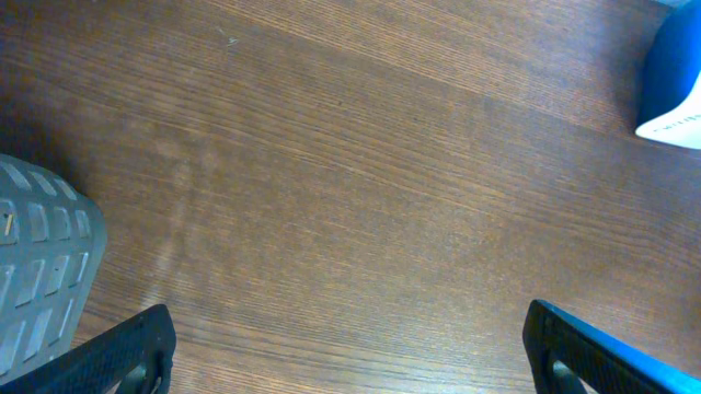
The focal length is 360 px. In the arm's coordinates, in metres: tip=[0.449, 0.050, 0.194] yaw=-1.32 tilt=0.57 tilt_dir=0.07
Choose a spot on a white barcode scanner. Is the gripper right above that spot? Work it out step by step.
White barcode scanner: at (670, 105)
Going straight down, the gripper lands at: (322, 261)
Offset right in the image ≈ 0.289 m
Offset up in the image ≈ 0.133 m
Image right, in the arm's axes = (cos(yaw), sin(yaw)) = (cos(-1.32), sin(-1.32)) = (0.248, -0.969)
Image up, in the arm's axes = (-sin(yaw), cos(yaw)) = (0.969, 0.248)
Move = offset right × image right + offset up × image up = 0.289 × (0.248, -0.969) + 0.133 × (0.969, 0.248) = (0.201, -0.247) m
Goal = tip + move = (0.449, 0.050) + (0.201, -0.247) = (0.650, -0.197) m
Distance to move = √(0.201² + (-0.247)²) = 0.318 m
Lined up (within 0.02 m)? 0.318 ≥ 0.02, so no
